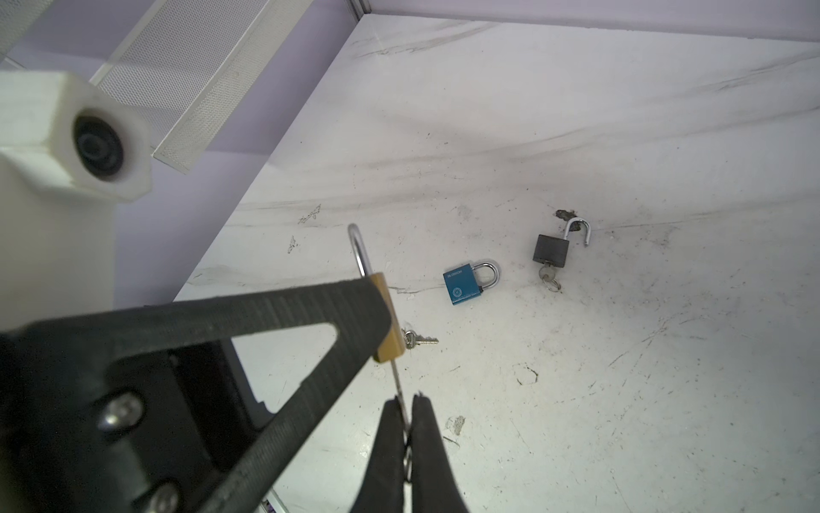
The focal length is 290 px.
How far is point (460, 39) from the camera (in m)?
0.491
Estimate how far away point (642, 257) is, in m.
0.295
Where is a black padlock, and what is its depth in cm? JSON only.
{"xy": [551, 246], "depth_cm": 32.0}
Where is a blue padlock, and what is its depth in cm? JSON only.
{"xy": [459, 278], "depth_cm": 33.9}
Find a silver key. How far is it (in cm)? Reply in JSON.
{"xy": [414, 339], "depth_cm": 34.7}
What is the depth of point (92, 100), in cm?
9.0
